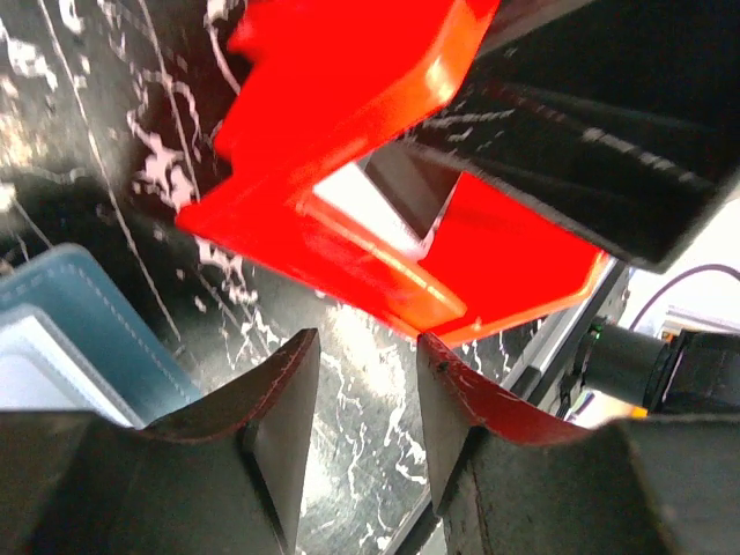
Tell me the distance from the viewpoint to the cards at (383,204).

166 mm

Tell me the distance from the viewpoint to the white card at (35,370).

93 mm

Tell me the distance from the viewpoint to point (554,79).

89 mm

